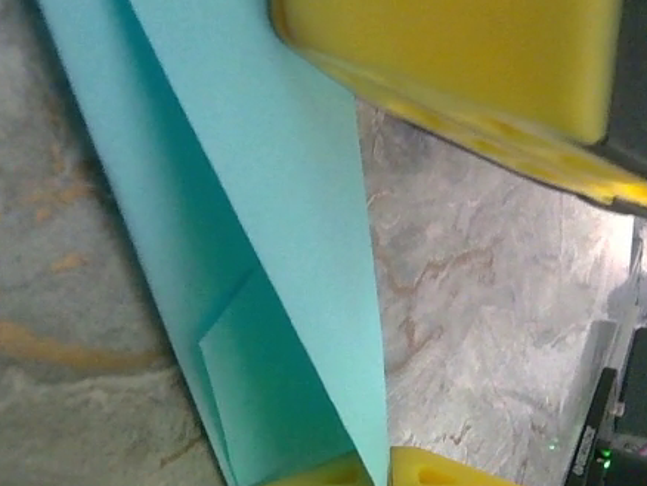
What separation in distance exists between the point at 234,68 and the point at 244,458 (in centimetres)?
4.9

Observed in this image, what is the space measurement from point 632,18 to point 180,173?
49 millimetres

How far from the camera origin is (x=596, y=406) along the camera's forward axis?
38.3cm

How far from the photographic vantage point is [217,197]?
67 mm

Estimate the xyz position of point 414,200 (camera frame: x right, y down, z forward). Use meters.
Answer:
(0.019, -0.009, 0.117)

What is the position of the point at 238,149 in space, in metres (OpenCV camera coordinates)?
(-0.009, -0.010, 0.065)

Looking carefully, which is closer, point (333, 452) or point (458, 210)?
point (333, 452)

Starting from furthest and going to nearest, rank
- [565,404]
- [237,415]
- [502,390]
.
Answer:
[565,404] > [502,390] > [237,415]

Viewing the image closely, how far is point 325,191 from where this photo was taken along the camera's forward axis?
77 mm

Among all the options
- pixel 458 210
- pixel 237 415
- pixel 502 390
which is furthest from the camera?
pixel 502 390

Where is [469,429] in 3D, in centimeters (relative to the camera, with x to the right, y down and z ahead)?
(4.2, 5.4, 16.3)

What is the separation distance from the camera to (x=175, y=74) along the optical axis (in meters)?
0.06

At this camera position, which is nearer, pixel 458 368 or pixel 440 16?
pixel 440 16

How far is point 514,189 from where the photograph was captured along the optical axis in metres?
0.17

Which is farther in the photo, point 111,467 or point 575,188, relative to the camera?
point 575,188

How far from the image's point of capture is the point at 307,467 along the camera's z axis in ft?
0.27

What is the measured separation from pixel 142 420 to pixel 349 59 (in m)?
0.05

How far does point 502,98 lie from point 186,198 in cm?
3.5

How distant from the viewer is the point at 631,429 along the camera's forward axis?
47.2cm

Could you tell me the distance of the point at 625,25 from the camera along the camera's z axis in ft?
0.18

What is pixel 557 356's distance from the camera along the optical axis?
26.0 cm
